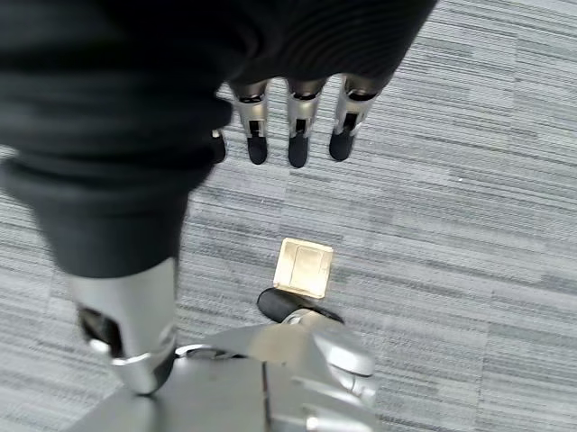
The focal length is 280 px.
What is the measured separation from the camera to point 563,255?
55.4 cm

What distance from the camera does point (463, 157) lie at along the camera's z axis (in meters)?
0.582

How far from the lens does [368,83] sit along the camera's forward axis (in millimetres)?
109

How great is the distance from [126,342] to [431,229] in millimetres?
620

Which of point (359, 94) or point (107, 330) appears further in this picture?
point (359, 94)

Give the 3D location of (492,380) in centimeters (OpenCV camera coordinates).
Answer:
(42.4, 29.6, 54.8)

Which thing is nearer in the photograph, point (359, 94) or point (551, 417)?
point (359, 94)

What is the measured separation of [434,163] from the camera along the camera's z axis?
0.584 meters

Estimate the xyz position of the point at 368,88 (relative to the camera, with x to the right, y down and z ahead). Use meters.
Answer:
(0.040, -0.059, 0.120)

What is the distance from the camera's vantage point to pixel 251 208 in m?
0.600

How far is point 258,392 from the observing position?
4.87 inches

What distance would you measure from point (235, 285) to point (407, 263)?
1.165 feet

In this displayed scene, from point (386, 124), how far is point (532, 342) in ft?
1.702

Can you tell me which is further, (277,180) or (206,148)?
(277,180)

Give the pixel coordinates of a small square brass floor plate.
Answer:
(305, 267)

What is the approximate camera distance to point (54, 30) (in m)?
0.037

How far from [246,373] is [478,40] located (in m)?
0.794

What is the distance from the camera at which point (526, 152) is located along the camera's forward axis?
573 millimetres
